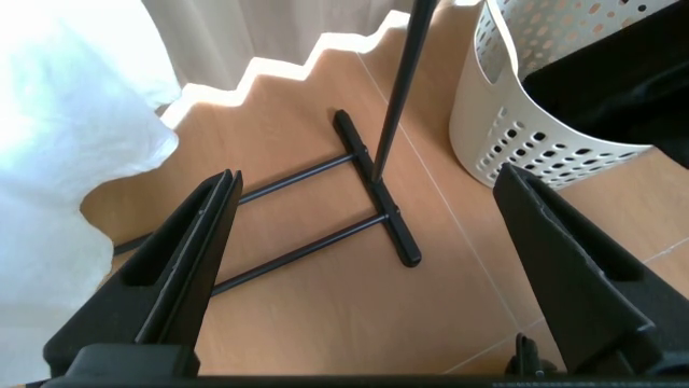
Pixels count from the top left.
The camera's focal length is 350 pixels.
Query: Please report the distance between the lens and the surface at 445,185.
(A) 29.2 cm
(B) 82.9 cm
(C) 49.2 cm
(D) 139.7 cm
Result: B
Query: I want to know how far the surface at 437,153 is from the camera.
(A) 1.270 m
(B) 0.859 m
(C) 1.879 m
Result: B
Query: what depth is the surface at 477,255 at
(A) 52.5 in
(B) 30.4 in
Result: B
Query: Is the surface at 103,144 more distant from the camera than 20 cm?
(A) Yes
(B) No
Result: A
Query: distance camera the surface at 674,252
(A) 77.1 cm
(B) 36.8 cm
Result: A
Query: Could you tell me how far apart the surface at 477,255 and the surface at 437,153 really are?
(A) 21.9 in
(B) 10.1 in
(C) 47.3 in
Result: B
